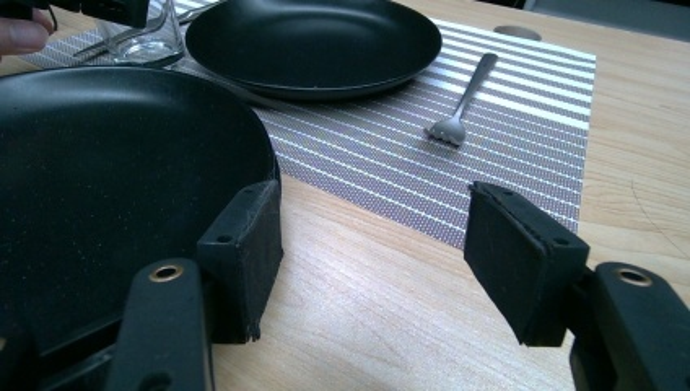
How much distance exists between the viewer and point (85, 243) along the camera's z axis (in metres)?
0.156

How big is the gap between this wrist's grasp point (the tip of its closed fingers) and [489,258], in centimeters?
3.7

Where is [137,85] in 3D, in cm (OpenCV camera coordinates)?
(-12.9, -6.9, 21.9)

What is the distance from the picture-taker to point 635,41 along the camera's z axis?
14.95 inches

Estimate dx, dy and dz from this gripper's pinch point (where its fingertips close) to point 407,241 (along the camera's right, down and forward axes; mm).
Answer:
(24, 17, 69)

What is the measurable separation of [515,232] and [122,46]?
0.308m

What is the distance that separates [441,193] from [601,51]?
0.965ft

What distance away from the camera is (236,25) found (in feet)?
1.081

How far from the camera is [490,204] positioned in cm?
9.0

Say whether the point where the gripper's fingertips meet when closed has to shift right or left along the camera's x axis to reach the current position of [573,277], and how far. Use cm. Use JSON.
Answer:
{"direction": "right", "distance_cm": 3.8}

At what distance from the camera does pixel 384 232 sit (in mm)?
185

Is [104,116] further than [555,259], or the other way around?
[104,116]

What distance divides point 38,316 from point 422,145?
8.37 inches

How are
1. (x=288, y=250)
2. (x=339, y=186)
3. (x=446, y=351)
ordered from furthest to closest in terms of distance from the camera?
(x=339, y=186)
(x=288, y=250)
(x=446, y=351)

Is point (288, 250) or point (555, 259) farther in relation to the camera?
point (288, 250)

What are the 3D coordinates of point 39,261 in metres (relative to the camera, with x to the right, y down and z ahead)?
(-0.129, 0.028, 0.149)

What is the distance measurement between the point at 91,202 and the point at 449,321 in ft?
0.583

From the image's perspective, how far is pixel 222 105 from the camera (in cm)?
20.1

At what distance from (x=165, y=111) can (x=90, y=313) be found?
129 millimetres

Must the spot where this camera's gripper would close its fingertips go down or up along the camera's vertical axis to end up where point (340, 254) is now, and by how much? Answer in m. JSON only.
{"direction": "down", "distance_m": 0.023}

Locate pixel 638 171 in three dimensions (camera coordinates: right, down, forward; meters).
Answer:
(0.190, -0.015, 0.226)

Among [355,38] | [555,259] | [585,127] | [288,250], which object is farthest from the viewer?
[355,38]

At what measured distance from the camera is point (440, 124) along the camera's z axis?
0.241 metres

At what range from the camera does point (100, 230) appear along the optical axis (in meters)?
0.161

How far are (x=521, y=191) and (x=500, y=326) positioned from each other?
0.298 ft

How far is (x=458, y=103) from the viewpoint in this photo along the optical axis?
0.275 metres

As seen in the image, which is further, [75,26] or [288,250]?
[75,26]
